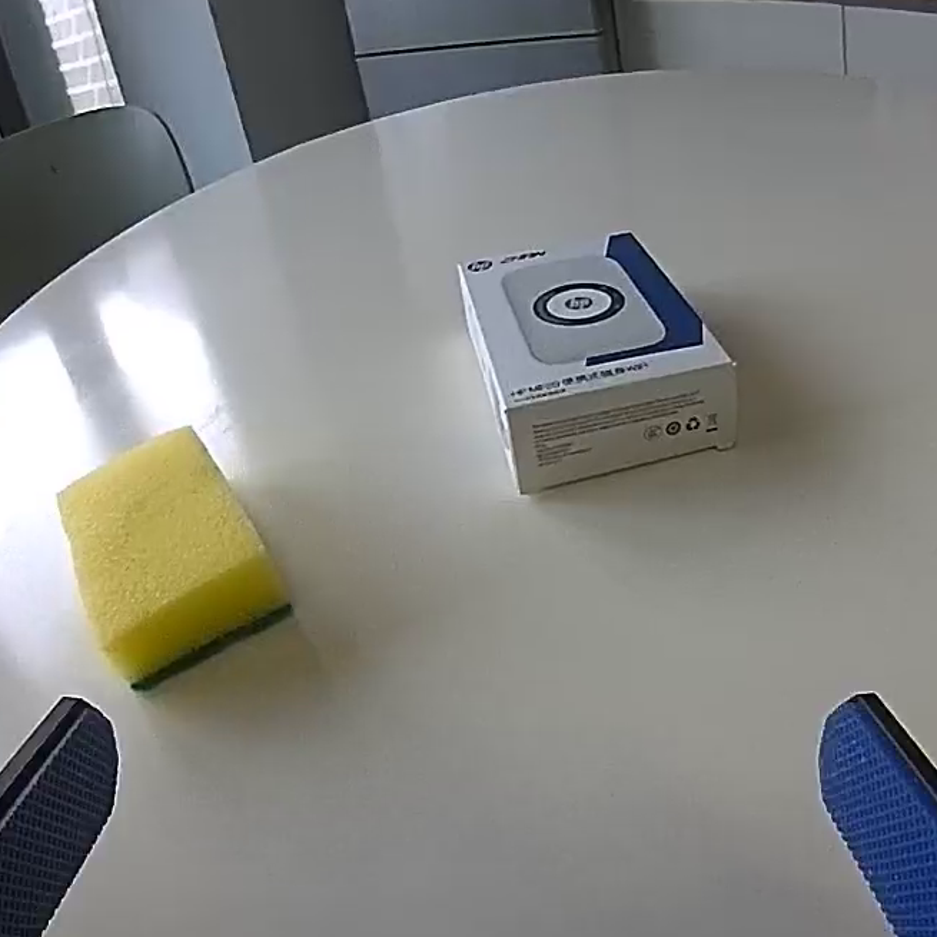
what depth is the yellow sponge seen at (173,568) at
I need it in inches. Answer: 9.6 inches
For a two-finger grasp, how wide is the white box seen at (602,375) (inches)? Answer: 3.0 inches
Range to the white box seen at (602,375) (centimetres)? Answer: 26.9 centimetres
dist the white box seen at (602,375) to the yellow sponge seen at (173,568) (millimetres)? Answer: 141 millimetres
